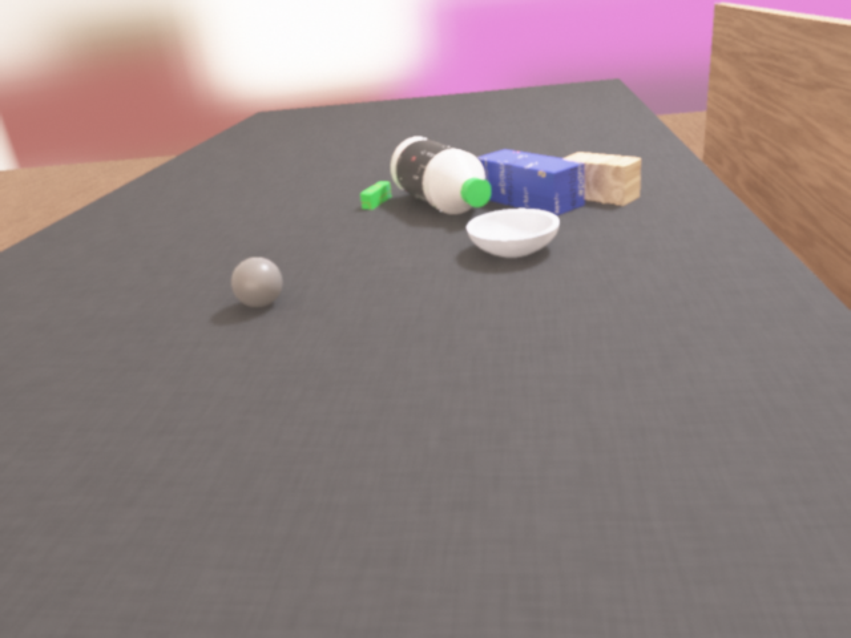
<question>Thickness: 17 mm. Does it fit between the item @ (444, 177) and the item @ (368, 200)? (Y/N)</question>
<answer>N</answer>
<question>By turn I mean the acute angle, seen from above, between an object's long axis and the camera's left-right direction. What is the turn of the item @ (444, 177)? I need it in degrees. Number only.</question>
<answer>66</answer>
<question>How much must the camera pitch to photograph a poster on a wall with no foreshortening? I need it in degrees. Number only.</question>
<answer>26</answer>
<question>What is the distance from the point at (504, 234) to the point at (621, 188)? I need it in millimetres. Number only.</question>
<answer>156</answer>
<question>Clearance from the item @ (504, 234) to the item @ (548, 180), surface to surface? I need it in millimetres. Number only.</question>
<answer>58</answer>
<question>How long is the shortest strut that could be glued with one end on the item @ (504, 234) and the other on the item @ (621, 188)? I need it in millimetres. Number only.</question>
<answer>121</answer>
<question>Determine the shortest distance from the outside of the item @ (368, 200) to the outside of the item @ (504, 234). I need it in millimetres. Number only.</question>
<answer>193</answer>
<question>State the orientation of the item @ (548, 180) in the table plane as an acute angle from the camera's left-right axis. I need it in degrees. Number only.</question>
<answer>53</answer>
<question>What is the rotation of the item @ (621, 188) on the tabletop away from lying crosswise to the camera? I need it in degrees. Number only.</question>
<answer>44</answer>
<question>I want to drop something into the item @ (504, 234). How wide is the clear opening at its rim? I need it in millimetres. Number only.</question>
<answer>76</answer>
